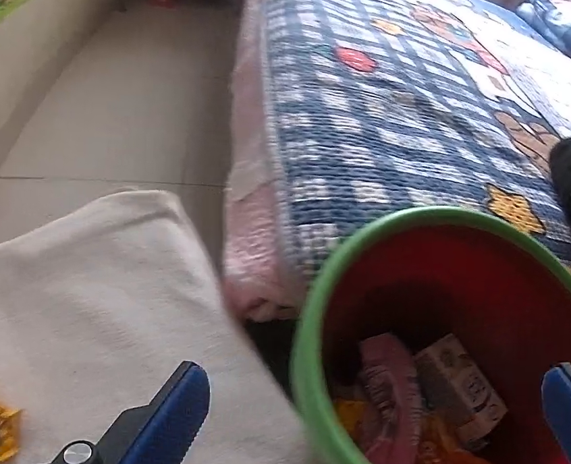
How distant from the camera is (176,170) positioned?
1.115m

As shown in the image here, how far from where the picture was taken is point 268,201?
0.403 m

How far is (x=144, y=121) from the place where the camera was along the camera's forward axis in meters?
1.237

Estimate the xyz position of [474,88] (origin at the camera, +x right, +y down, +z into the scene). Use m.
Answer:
(0.365, -0.298, 0.736)

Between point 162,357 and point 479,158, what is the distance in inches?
18.77

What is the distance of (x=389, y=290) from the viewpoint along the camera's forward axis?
13.94 inches

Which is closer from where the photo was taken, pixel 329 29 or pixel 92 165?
pixel 329 29

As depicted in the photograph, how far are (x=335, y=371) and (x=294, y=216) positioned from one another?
0.487ft

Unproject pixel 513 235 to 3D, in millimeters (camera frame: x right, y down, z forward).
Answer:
(183, 2, 298)

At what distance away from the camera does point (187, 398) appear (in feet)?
0.340

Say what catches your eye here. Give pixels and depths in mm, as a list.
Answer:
- white-covered desk [106,272]: 349 mm

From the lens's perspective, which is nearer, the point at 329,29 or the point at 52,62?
the point at 329,29

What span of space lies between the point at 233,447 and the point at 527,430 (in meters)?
0.274

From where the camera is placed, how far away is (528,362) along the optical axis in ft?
1.098

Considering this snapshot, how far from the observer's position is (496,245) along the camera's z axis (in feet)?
1.018

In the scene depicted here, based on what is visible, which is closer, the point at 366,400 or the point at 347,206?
the point at 366,400

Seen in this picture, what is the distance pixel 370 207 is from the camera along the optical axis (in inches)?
15.21

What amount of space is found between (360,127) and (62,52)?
4.565 ft
